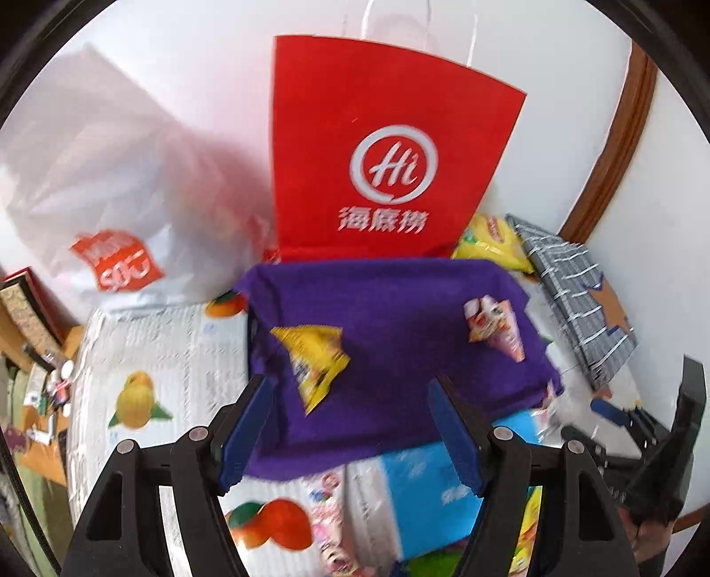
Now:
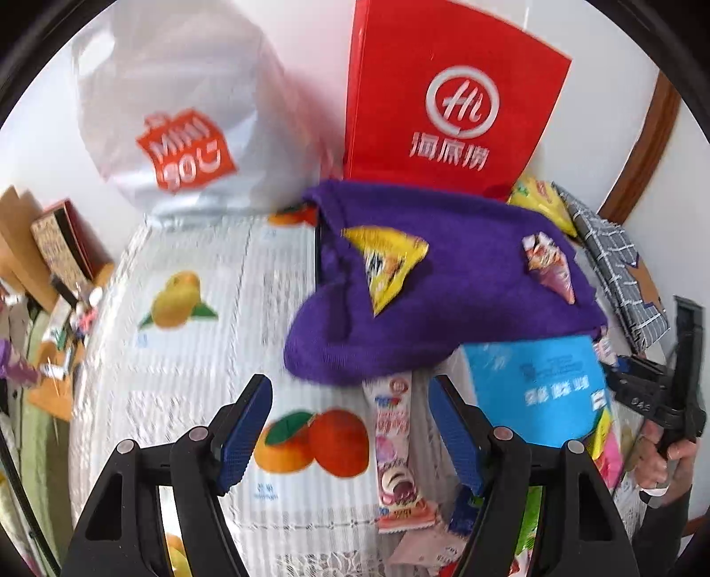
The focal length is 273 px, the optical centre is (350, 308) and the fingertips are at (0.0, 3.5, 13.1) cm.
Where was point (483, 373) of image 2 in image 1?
[400, 480]
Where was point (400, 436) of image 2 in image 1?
[333, 524]
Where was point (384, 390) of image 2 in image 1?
[317, 486]
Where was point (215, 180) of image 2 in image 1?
[148, 284]
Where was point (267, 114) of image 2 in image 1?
[182, 221]
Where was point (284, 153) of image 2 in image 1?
[207, 252]
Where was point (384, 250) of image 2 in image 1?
[307, 360]
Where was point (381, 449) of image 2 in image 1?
[319, 533]
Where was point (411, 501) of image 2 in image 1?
[348, 571]
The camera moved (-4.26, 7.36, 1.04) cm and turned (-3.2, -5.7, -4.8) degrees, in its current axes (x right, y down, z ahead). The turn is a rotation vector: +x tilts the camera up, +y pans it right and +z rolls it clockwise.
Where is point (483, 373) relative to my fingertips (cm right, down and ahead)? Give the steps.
Same point in image 1: (400, 480)
Lens distortion: too large to triangulate
Estimated depth ≈ 15.3 cm
Right of the camera ≈ 8.3 cm
Down from the camera ≈ 4.0 cm
Offset = (right, down, depth) − fingertips = (8.3, 4.0, 15.3) − (0.0, 3.5, 13.1) = (8.3, 0.5, 2.2) cm
Between the fingers? no
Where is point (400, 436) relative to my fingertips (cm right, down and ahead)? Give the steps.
Same point in image 1: (333, 524)
Lens distortion: too large to triangulate
Estimated depth ≈ 16.4 cm
Right of the camera ≈ 3.3 cm
Down from the camera ≈ 8.5 cm
Offset = (right, down, depth) − fingertips = (3.3, 8.5, 16.4) − (0.0, 3.5, 13.1) = (3.3, 5.0, 3.3) cm
Between the fingers? no
